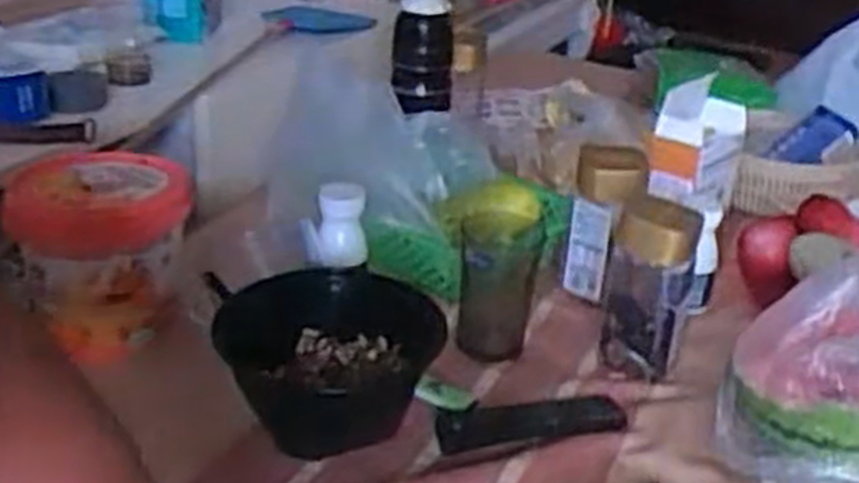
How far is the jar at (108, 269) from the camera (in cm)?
84.7
